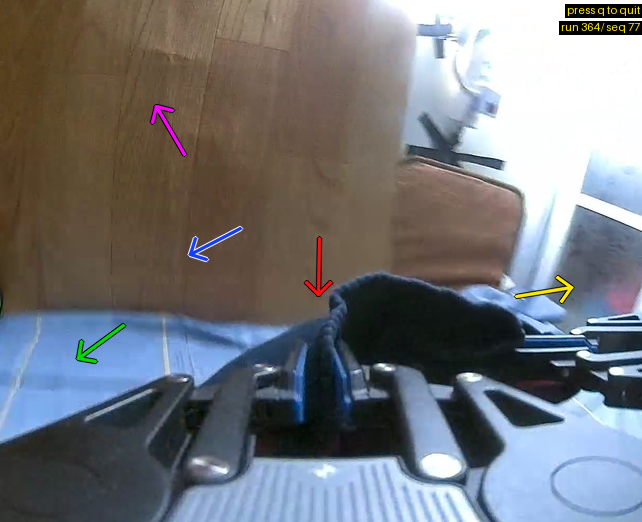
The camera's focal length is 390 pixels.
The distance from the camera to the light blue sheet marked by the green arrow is 347 millimeters.
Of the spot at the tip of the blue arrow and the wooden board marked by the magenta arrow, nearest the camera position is the wooden board marked by the magenta arrow.
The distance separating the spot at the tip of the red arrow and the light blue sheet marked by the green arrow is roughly 332 millimeters.
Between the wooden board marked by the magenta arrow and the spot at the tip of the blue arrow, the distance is 182 millimeters.
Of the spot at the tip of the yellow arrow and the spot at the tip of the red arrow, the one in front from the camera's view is the spot at the tip of the red arrow.
